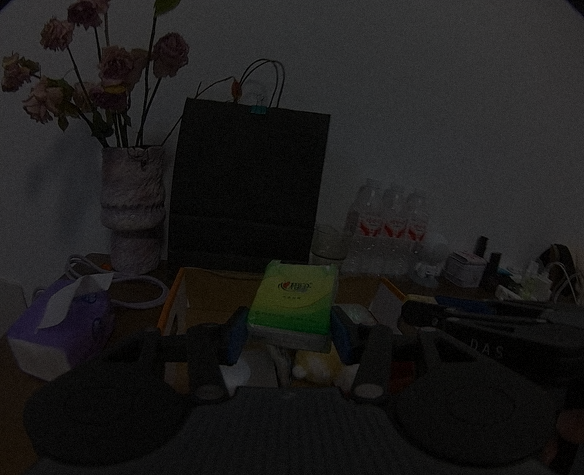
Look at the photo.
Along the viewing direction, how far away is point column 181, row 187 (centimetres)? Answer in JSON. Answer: {"estimate_cm": 41.9}
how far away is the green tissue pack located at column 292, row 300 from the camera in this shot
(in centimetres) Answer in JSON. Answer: {"estimate_cm": 15.1}
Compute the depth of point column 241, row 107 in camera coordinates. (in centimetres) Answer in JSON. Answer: {"estimate_cm": 41.1}
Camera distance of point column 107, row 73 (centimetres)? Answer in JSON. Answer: {"estimate_cm": 25.2}
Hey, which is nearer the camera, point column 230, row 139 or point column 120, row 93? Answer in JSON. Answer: {"estimate": "point column 120, row 93"}
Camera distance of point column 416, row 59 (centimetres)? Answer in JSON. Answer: {"estimate_cm": 49.1}
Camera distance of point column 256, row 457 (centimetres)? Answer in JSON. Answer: {"estimate_cm": 3.9}
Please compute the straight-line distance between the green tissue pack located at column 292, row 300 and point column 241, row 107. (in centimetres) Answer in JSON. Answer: {"estimate_cm": 37.8}
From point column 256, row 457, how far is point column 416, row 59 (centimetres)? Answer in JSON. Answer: {"estimate_cm": 73.4}
